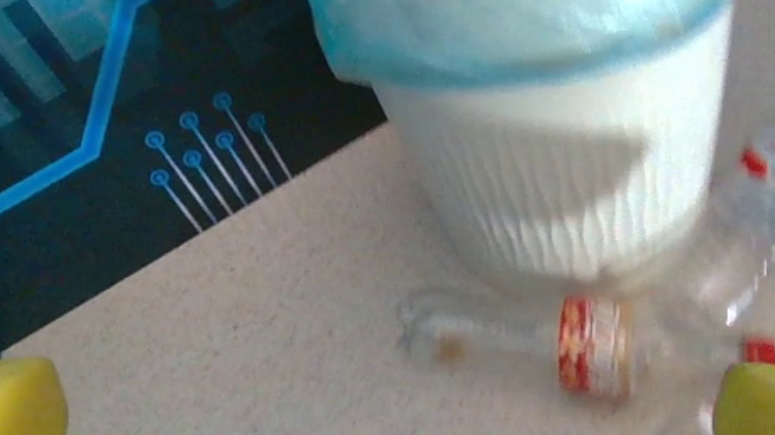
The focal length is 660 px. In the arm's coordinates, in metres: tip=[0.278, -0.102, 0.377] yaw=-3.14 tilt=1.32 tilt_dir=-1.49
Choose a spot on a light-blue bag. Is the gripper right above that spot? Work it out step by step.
Light-blue bag: at (511, 4)
Where the gripper would land: below the image
Error right in the image ~ 0.034 m
Error up in the image ~ 0.225 m
Image right, in the arm's axes = (cos(yaw), sin(yaw)) = (cos(-3.14), sin(-3.14)) = (-1.000, -0.002)
Image up, in the arm's axes = (-sin(yaw), cos(yaw)) = (0.002, -1.000)
Move = error right * image right + error up * image up = 0.034 * (-1.000, -0.002) + 0.225 * (0.002, -1.000) = (-0.034, -0.225) m
New position = tip + move = (0.278, -0.102) + (-0.034, -0.225) = (0.244, -0.327) m
Length of the move = sqrt((-0.034)**2 + (-0.225)**2) = 0.228 m
Lined up (within 0.02 m)? 0.228 >= 0.02, so no
